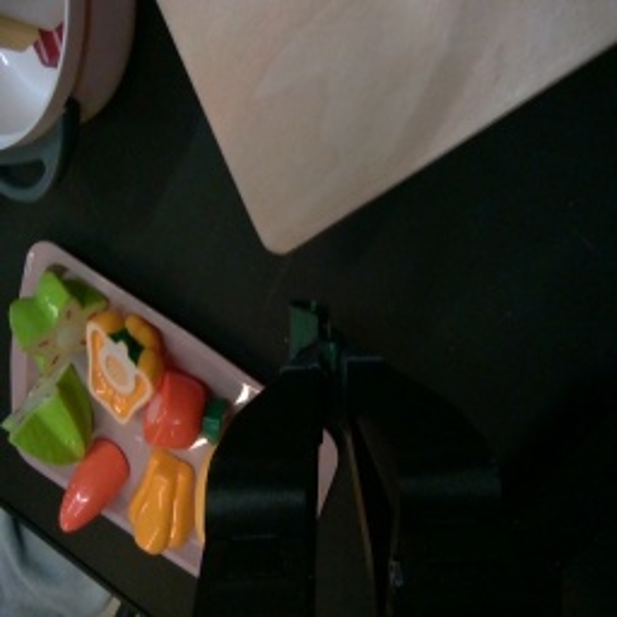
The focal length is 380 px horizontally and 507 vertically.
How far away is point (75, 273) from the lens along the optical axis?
0.23m

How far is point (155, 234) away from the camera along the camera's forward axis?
0.730ft

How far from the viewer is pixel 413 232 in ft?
0.62

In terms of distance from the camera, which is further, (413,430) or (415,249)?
(415,249)

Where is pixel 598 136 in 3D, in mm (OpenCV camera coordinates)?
(125, -55, 162)

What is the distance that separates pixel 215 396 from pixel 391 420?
0.18 meters

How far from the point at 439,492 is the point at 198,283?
18.3 centimetres

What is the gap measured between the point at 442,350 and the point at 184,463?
17.9 centimetres

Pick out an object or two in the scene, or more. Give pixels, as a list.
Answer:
- seaweed (304,316)

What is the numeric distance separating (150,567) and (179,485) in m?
0.10

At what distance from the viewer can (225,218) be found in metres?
0.21

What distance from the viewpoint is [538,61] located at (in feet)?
0.25

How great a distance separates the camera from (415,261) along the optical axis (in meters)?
0.19

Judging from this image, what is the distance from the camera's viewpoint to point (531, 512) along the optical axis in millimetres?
217

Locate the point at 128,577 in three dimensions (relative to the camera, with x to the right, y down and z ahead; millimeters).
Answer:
(-156, 175, 323)

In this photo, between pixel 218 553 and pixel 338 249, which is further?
pixel 338 249

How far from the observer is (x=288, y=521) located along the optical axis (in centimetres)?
7.1

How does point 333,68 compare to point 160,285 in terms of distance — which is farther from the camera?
point 160,285
